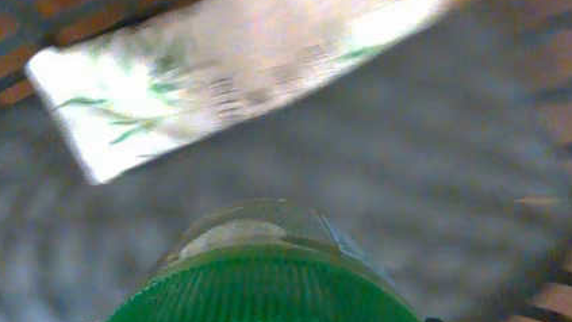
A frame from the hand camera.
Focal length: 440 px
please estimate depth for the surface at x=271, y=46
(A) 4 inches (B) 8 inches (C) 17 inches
B
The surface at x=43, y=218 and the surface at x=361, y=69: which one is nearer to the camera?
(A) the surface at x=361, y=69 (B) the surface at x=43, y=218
B
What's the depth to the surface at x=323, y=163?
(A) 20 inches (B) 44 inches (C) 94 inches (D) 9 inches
D
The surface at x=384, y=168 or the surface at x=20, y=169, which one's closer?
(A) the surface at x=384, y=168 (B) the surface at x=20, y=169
B
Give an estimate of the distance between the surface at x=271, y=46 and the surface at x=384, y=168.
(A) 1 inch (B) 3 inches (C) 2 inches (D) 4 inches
D
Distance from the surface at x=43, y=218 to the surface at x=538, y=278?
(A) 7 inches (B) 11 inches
B
